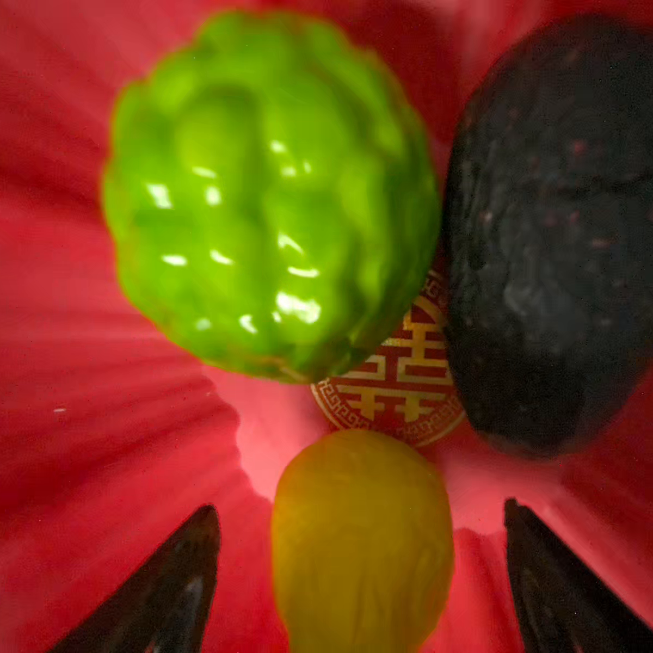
If the image were rotated by 180 degrees, would the black avocado at (585, 226) lie to the right or left of the yellow ball at (362, 543)? left
To tow the black avocado at (585, 226) over to the yellow ball at (362, 543), which way should the robot drag it, left or right? left
